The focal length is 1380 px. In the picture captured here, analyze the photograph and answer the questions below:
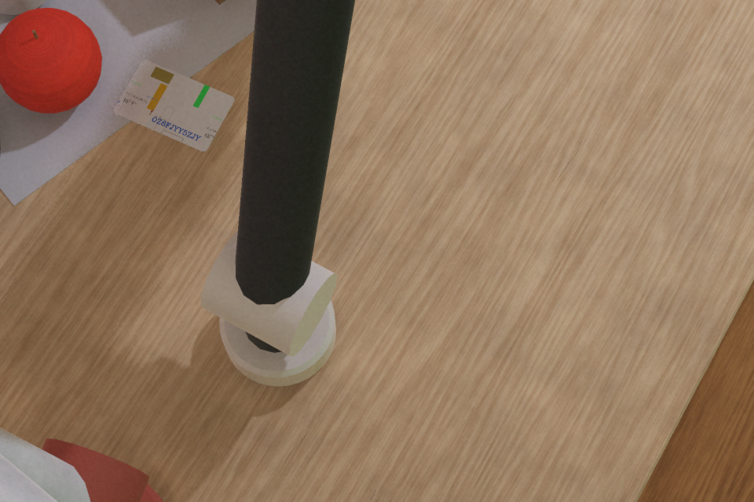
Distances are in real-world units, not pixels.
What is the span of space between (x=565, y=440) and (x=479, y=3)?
1.235 ft

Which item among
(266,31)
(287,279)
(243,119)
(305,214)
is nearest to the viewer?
(266,31)

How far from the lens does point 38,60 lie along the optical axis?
1.058 metres

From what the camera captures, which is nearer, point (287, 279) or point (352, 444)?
point (287, 279)

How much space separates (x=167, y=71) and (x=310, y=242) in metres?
0.314

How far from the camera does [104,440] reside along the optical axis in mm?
1036

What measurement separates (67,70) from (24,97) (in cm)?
4.1

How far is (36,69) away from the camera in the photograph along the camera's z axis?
1059 mm

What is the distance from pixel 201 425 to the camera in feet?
3.410

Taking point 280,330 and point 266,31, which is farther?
point 280,330

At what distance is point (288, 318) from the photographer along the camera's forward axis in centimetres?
92.8

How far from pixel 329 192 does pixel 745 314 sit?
1052mm

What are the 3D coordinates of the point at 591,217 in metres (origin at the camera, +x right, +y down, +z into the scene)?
(0.171, -0.027, 1.094)

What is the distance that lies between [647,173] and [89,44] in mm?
455

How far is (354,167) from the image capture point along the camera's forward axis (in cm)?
110.9

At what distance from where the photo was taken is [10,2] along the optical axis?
1.130 meters

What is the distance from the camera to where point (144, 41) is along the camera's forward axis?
1.147 meters

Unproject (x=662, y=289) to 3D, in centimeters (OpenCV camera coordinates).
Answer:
(22.3, 3.0, 107.4)

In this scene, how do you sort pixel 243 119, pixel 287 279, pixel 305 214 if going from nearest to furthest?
pixel 305 214 → pixel 287 279 → pixel 243 119

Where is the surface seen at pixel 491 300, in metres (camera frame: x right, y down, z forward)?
(0.089, 0.038, 1.071)

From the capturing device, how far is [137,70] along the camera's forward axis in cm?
113.7

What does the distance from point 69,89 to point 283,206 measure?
31.7cm

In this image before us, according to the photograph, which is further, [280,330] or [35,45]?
[35,45]
